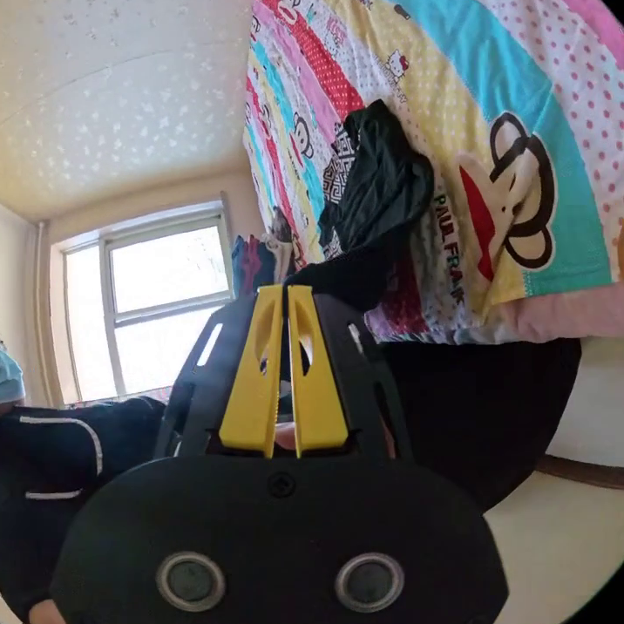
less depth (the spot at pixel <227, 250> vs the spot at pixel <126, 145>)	The spot at pixel <126, 145>.
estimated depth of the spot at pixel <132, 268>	6.0 ft.
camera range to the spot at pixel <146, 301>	6.1 ft.
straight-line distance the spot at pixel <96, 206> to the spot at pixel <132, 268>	2.3 ft.
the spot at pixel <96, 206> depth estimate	5.0 ft.
